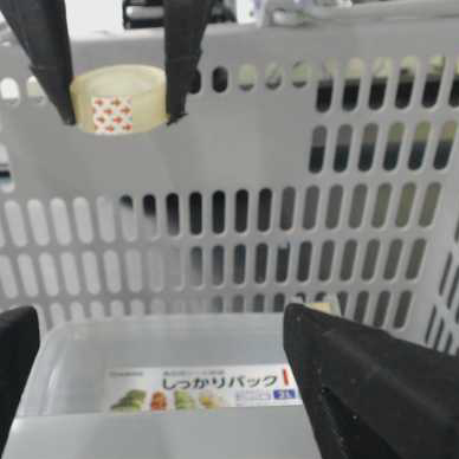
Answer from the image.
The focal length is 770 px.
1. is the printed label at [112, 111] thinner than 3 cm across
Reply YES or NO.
YES.
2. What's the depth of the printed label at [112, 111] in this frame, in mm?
About 231 mm from the camera.
